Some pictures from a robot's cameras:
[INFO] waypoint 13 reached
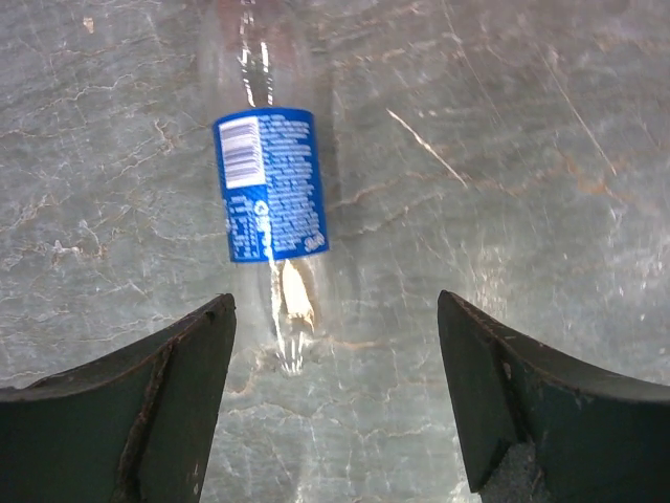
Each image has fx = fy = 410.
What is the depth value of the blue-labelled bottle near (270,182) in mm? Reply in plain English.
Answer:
In this image, the depth of the blue-labelled bottle near (270,182) is roughly 205 millimetres.
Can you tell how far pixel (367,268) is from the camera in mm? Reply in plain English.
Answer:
Measured from the camera, pixel (367,268) is 267 millimetres away.
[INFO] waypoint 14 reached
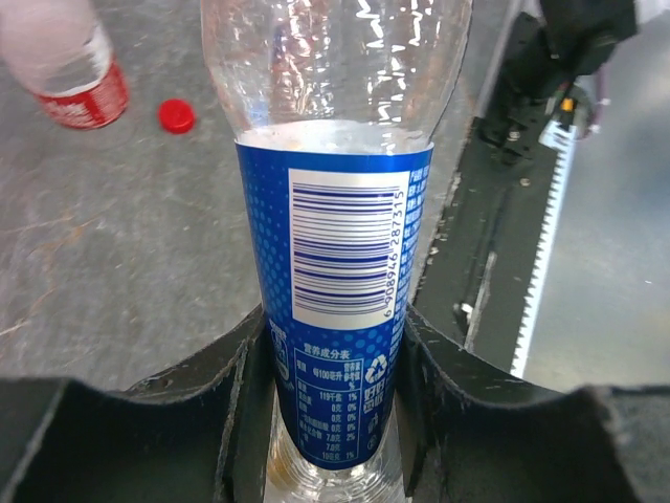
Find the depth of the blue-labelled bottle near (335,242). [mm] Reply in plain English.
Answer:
In camera coordinates, the blue-labelled bottle near (335,242) has a depth of 85 millimetres.
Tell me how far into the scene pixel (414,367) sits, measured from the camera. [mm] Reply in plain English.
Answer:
The camera is separated from pixel (414,367) by 85 millimetres.
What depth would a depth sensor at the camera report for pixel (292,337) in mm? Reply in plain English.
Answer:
By my estimate, pixel (292,337) is 98 millimetres from the camera.
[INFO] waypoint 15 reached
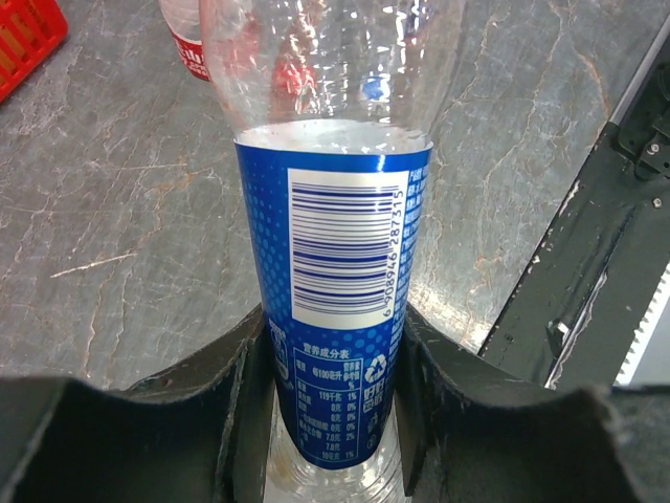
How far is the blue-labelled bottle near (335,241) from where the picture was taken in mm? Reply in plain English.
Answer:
From the viewpoint of this photo, the blue-labelled bottle near (335,241) is 85 millimetres away.
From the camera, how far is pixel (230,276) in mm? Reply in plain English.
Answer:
Seen from the camera, pixel (230,276) lies at a depth of 347 millimetres.
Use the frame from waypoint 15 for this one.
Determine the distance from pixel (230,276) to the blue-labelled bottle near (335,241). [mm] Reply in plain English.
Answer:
A string stretched from pixel (230,276) to the blue-labelled bottle near (335,241) would measure 279 millimetres.
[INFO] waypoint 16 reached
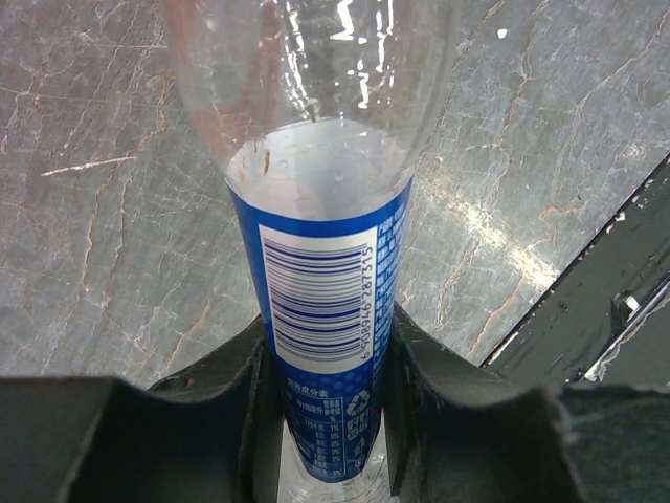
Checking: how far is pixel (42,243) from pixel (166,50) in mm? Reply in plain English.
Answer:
As the crow flies, pixel (42,243) to pixel (166,50) is 164 millimetres.
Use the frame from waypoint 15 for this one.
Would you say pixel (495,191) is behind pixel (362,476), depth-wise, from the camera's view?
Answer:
Yes
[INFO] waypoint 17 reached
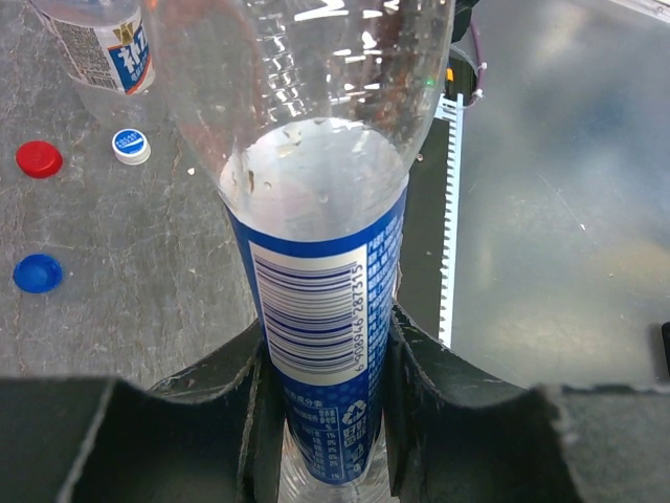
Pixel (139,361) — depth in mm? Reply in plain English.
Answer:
In this image, the depth of pixel (139,361) is roughly 333 millimetres.
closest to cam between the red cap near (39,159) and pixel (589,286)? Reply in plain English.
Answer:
Checking the red cap near (39,159) against pixel (589,286), the one with less depth is the red cap near (39,159).
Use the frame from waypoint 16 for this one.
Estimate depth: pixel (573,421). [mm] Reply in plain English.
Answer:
The image puts pixel (573,421) at a depth of 33 millimetres.
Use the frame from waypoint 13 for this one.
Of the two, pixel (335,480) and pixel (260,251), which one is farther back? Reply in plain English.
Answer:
Of the pair pixel (335,480) and pixel (260,251), the one farther out is pixel (335,480).
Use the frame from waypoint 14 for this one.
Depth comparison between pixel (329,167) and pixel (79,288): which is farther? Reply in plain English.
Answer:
Between pixel (329,167) and pixel (79,288), the object deeper in the scene is pixel (79,288).
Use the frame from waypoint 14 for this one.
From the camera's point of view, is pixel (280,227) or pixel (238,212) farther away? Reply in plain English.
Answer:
Depth comparison of pixel (238,212) and pixel (280,227): the farther is pixel (238,212).
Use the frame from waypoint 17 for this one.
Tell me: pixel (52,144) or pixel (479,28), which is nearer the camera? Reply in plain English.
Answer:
Looking at pixel (52,144) and pixel (479,28), the camera sits closer to pixel (52,144).
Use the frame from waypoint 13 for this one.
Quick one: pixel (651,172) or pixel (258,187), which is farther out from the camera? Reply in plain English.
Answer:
Checking pixel (258,187) against pixel (651,172), the farther from the camera turns out to be pixel (651,172).
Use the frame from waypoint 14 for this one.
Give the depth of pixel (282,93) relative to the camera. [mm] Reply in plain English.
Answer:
The camera's distance to pixel (282,93) comes out to 85 millimetres.
